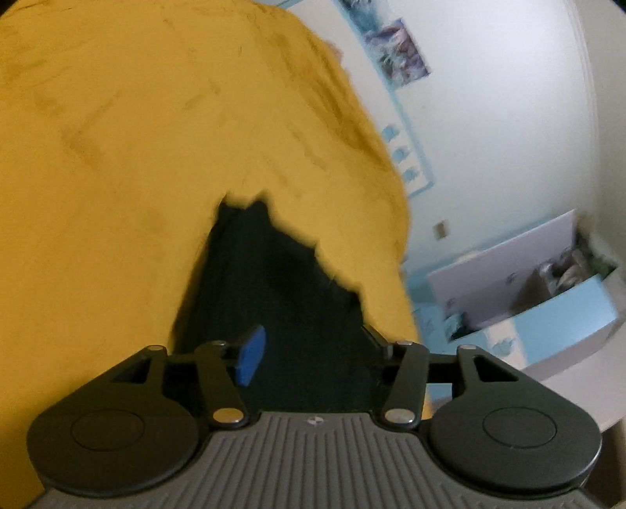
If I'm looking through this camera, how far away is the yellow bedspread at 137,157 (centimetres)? roughly 20.8 cm
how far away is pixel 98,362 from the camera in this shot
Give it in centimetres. roughly 12.8 cm
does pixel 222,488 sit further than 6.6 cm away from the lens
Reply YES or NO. NO
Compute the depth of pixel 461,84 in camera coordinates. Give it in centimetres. roughly 129.7 cm
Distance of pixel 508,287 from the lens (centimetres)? roughly 182.2 cm
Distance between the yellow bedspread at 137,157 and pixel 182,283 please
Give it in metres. roughly 0.117 m
